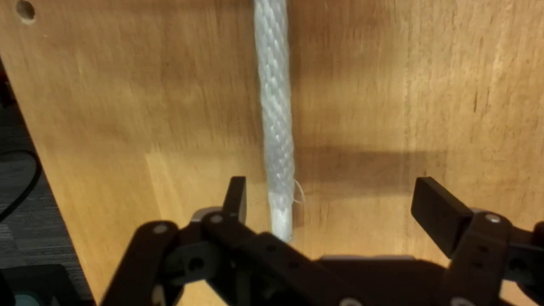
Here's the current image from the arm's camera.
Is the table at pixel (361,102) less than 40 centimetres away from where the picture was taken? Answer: yes
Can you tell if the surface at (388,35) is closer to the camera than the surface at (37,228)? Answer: yes
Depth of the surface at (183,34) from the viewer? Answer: approx. 16.4 centimetres
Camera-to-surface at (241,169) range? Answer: approx. 19.1 centimetres
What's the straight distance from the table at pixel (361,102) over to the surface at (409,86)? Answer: approx. 2.7 centimetres
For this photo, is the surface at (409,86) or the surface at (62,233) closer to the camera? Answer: the surface at (409,86)
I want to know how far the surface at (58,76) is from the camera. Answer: approx. 17.4 centimetres
